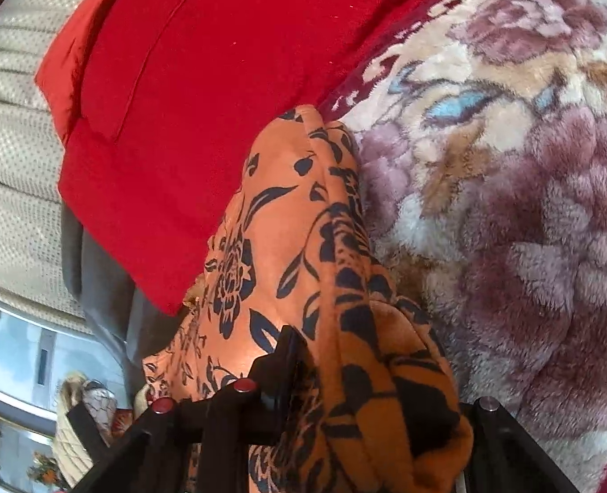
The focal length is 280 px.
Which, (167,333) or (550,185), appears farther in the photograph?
(167,333)

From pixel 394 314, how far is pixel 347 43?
0.314m

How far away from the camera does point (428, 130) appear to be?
6.05 inches

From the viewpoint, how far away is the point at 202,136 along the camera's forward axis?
1.204 feet

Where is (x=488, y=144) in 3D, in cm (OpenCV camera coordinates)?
(9.7, -5.6, 11.5)

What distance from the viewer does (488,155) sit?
0.376ft

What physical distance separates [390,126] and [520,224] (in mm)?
124

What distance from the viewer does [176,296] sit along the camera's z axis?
533 mm

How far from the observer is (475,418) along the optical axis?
57 millimetres

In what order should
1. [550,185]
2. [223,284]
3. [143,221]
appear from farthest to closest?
[143,221] > [223,284] > [550,185]

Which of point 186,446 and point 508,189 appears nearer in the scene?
point 186,446

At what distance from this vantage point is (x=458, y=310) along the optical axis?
0.111 m

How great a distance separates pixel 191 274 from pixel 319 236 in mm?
443

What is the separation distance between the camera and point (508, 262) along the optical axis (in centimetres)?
9.5

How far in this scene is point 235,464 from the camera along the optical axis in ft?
0.161

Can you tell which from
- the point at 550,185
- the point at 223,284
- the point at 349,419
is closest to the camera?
the point at 349,419

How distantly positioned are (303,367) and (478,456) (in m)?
0.068

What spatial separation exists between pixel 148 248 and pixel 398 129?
510mm

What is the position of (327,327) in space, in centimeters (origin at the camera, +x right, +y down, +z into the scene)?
(0.8, 2.6, 8.7)

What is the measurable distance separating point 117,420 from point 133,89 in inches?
37.41

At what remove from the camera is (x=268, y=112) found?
1.071ft

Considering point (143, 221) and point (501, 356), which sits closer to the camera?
point (501, 356)

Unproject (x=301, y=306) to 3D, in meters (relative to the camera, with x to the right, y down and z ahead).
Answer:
(-0.001, 0.024, 0.106)
